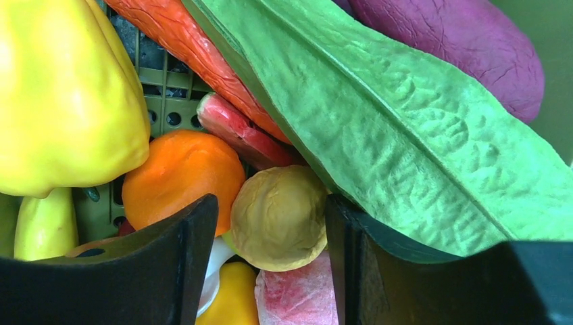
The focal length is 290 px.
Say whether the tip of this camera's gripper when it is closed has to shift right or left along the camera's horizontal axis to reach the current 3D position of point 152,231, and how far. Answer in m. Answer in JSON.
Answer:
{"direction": "left", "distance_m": 0.034}

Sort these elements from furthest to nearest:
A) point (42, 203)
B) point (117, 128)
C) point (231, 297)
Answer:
point (231, 297)
point (42, 203)
point (117, 128)

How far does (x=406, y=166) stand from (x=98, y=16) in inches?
5.64

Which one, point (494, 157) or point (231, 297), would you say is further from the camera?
point (231, 297)

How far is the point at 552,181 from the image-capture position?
0.108 meters

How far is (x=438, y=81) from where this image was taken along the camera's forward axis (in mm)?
108

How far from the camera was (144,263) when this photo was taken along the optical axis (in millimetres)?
70

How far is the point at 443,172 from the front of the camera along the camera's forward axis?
0.347 feet

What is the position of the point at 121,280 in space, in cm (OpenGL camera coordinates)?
(-3.4, -2.3, -5.9)

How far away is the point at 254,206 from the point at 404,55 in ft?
0.309

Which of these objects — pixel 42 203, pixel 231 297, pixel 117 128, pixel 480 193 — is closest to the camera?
pixel 480 193

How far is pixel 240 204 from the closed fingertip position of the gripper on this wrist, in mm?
18

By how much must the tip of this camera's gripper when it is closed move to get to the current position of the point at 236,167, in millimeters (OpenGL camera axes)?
(-21, 16, -20)

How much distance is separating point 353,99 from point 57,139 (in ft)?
0.391

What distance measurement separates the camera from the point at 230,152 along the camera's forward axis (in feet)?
0.557

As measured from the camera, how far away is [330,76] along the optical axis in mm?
108

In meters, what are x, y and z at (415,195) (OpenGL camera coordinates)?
(0.048, -0.011, -0.108)

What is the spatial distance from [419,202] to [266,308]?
0.356 ft

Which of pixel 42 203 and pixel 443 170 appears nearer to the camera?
pixel 443 170

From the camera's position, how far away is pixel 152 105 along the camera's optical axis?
0.192 meters

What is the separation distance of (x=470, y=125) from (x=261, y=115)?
0.304ft

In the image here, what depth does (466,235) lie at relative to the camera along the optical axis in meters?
0.107

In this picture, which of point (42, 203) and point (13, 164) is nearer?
point (13, 164)

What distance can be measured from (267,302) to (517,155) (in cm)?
14.0

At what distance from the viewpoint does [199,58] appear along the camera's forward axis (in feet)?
0.463

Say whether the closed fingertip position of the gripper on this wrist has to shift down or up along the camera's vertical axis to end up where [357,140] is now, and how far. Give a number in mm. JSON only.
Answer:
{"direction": "up", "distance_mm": 26}

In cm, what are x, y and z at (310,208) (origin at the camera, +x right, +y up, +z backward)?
(1.1, -2.1, -14.2)
